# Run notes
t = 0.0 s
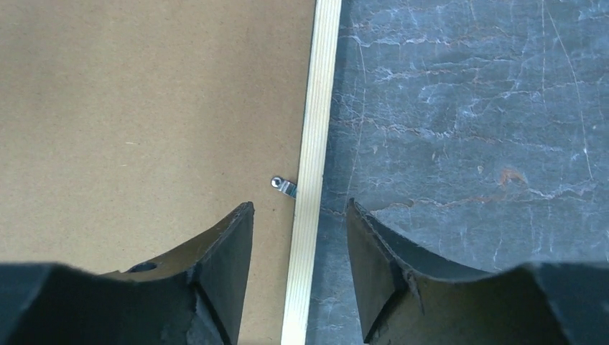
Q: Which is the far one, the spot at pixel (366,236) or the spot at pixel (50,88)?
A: The spot at pixel (50,88)
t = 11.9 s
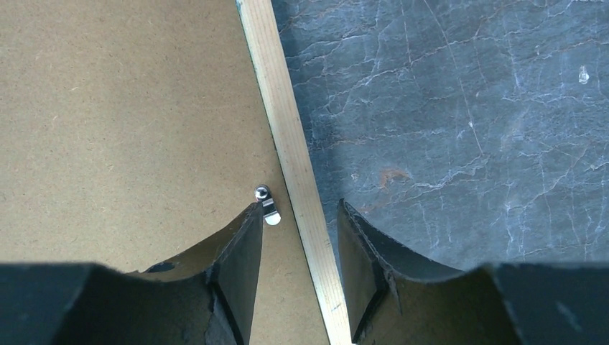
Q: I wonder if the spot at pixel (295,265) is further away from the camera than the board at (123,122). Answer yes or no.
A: Yes
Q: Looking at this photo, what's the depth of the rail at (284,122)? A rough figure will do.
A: Around 16 cm
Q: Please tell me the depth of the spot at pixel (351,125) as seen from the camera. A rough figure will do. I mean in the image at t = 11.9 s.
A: Around 17 cm
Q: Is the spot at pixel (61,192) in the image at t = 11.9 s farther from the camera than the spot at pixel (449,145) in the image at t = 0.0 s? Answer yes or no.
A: No
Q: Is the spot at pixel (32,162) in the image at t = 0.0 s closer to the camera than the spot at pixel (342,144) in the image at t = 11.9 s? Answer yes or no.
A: No
